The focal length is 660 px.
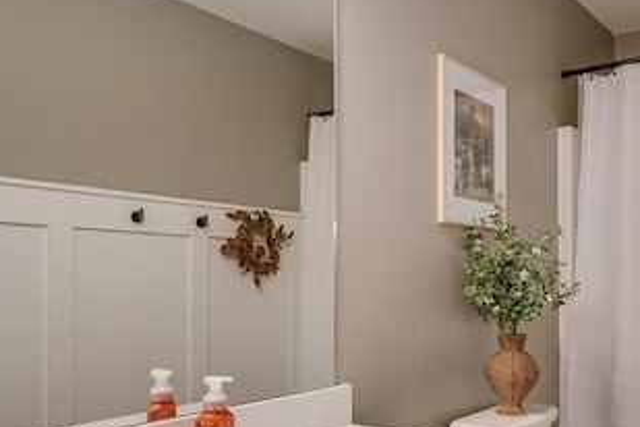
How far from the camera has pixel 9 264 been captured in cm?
110

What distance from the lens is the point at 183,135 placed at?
4.41ft

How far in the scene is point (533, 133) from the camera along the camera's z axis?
2.49 metres

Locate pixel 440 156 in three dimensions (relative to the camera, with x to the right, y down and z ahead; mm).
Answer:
(358, -166, 1929)

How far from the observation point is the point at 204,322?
53.2 inches

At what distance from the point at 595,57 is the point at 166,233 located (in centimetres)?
240

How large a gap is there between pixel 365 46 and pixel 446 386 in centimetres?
100

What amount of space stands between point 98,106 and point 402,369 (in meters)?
1.02

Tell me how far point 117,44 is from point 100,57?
1.7 inches

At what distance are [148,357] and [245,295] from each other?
0.25 meters

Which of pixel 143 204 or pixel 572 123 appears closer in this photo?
pixel 143 204

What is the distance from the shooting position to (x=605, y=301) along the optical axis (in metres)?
2.44

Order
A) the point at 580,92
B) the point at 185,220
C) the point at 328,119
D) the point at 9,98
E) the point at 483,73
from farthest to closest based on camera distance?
the point at 580,92, the point at 483,73, the point at 328,119, the point at 185,220, the point at 9,98

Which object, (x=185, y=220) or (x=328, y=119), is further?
(x=328, y=119)

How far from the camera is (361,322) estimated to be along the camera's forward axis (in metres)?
1.68

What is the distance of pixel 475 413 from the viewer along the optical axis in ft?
6.60

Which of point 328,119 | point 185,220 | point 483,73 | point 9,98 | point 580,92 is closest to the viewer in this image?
point 9,98

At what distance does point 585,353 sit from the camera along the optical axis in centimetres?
247

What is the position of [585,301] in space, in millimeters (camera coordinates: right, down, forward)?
(1054, 350, 2488)

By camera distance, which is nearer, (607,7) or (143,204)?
(143,204)

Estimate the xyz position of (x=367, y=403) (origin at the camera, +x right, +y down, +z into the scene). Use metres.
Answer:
(0.13, 0.48, 1.68)

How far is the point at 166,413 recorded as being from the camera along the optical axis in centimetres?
125

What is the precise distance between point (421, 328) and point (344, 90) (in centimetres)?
70
